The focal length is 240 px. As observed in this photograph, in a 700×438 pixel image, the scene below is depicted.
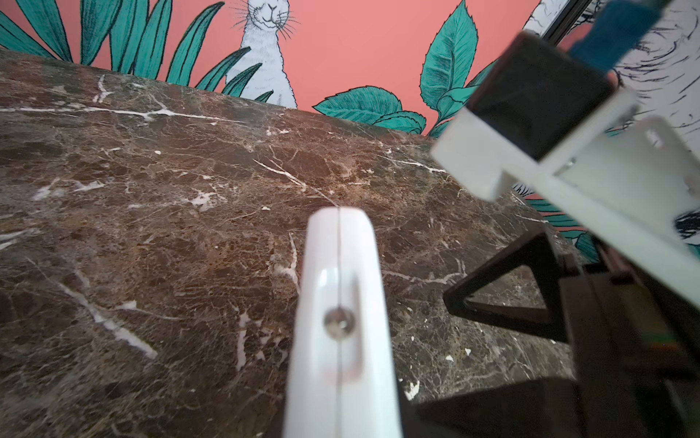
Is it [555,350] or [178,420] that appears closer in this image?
[178,420]

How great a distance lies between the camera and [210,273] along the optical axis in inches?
8.39

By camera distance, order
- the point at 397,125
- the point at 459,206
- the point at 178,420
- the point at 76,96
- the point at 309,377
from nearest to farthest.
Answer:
1. the point at 309,377
2. the point at 178,420
3. the point at 76,96
4. the point at 459,206
5. the point at 397,125

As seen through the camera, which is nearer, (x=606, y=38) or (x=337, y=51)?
(x=606, y=38)

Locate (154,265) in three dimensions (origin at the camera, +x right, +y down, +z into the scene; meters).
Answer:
(-0.154, 0.042, 0.201)

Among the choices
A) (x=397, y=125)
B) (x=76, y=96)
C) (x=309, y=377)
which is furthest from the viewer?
(x=397, y=125)

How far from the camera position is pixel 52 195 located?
0.207m

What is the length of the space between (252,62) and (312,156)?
0.208 metres

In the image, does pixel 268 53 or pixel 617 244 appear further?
pixel 268 53

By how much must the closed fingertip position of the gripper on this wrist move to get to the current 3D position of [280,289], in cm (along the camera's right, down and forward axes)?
(-5.7, 1.7, 13.3)

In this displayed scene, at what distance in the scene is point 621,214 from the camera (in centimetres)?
7.1

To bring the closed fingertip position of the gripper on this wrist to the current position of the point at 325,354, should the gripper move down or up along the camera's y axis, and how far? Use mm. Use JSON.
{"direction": "up", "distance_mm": 18}

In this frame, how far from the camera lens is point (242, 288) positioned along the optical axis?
0.214m

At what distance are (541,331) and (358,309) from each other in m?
0.150

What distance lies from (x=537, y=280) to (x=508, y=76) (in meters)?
0.119

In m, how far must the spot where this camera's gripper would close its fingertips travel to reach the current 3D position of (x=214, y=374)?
0.127

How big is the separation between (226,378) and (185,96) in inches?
14.73

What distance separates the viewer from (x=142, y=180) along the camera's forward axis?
0.249 m

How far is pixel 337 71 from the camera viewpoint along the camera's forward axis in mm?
511

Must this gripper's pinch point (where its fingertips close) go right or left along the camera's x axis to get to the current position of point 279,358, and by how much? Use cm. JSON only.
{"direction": "left", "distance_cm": 4.8}

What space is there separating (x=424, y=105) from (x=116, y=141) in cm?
62.8

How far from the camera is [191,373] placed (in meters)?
0.165

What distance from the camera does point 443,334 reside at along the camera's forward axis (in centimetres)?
25.9

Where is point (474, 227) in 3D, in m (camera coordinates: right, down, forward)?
(0.233, 0.028, 0.433)

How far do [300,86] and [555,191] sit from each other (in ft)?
1.664

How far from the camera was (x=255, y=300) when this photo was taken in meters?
0.212

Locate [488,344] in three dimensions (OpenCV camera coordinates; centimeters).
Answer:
(16.2, 13.8, 27.2)
